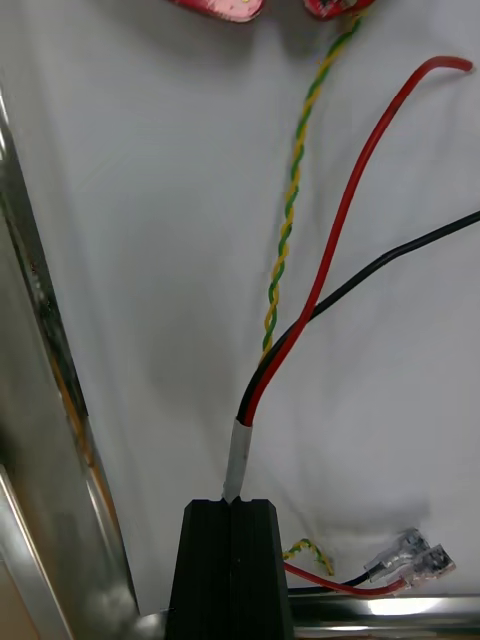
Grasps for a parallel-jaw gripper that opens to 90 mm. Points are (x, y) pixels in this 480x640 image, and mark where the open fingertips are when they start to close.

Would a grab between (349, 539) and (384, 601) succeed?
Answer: Yes

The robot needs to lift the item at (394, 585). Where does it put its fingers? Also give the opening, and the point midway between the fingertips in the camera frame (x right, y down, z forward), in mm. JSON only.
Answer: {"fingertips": [[315, 537], [475, 577]], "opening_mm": 60, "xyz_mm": [58, 84, 137]}

